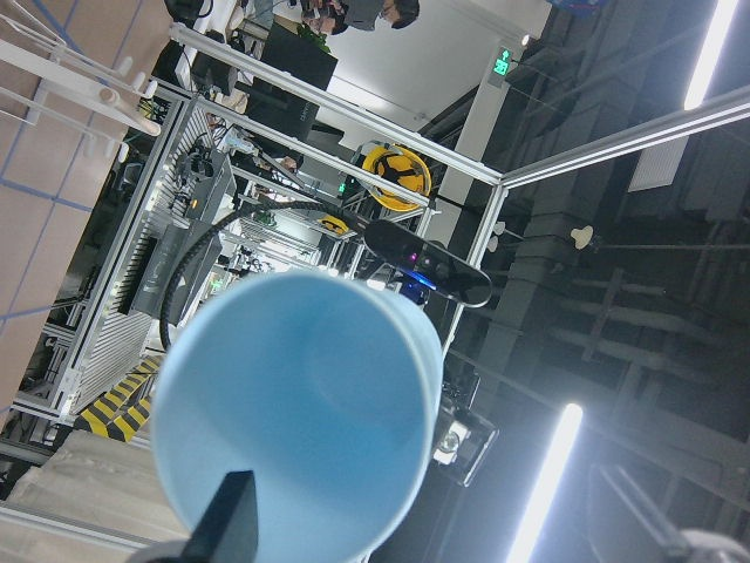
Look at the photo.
How far should the end effector advance along its axis to be level with the blue cup?
A: 1.4 in
B: 2.0 in
B
Sideways, where's the blue cup compared to the fingertips?
A: left: 1.6 in
B: right: 1.6 in
A
Looking at this wrist-camera photo, should the end effector go up or down to be pointed right at the blue cup?
A: down
B: up
B
